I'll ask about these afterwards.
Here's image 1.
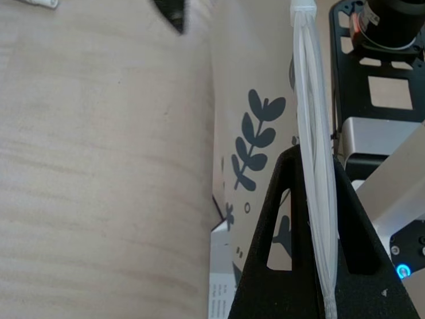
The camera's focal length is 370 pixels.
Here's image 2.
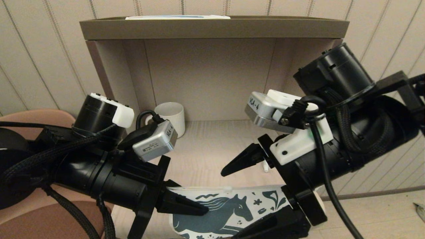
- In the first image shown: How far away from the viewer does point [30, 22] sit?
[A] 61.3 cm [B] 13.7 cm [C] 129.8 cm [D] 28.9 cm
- D
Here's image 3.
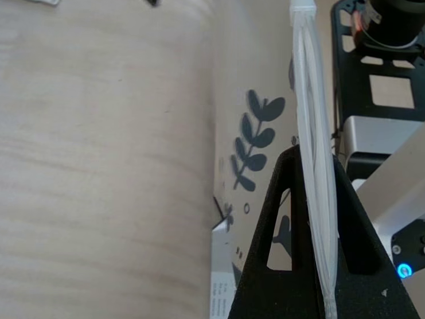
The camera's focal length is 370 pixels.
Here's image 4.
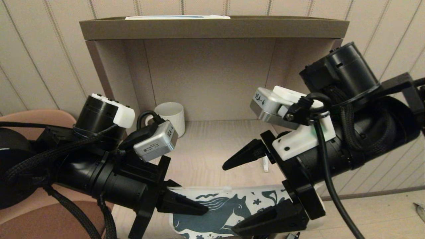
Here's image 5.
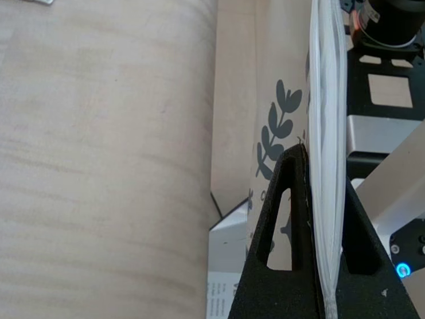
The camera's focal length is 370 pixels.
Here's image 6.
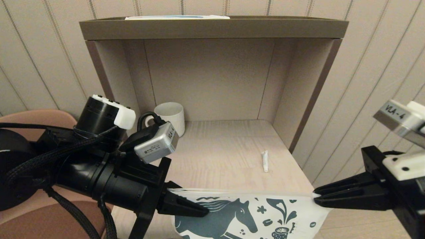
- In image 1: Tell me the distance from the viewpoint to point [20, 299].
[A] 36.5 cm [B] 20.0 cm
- B
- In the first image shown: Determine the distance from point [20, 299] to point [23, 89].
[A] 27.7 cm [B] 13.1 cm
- B
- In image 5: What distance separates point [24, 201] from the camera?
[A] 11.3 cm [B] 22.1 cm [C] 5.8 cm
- B
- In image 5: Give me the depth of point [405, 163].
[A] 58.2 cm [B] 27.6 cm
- B
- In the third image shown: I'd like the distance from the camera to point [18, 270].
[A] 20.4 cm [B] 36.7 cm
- A
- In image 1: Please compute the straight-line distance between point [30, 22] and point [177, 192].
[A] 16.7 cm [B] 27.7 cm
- A
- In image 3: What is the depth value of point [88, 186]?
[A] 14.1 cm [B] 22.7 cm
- B
